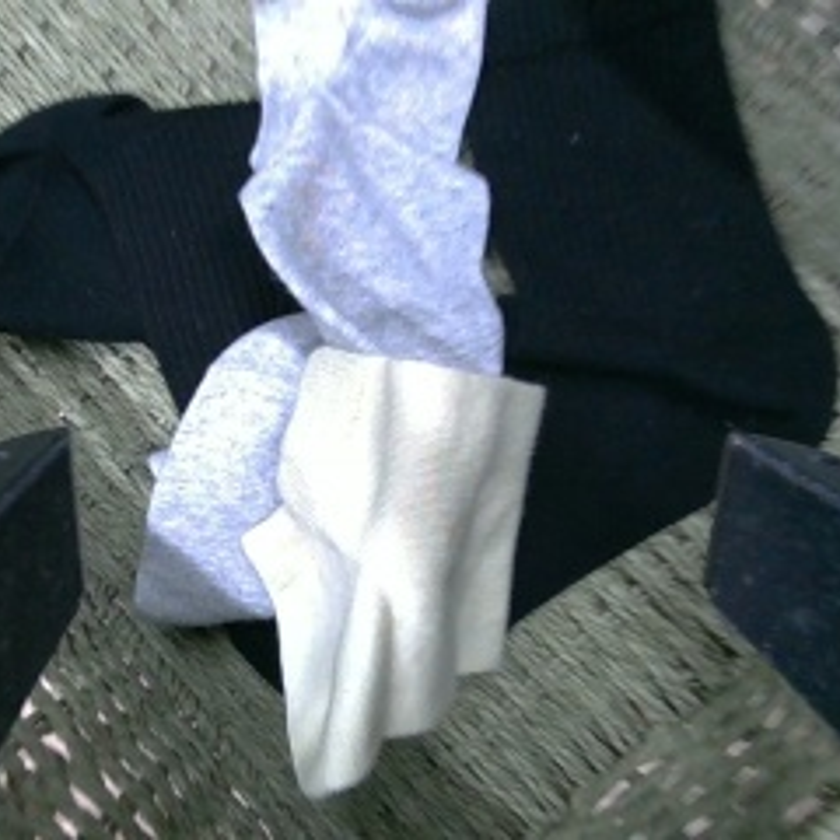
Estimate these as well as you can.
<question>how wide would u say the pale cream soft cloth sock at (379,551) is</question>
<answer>67 millimetres.</answer>
